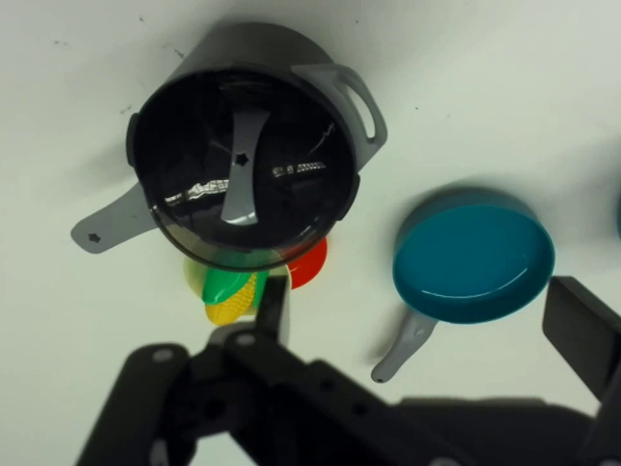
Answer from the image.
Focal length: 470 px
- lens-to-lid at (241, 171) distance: 25 cm
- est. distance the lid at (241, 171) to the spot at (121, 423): 17 cm
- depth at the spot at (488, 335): 41 cm
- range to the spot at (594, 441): 7 cm
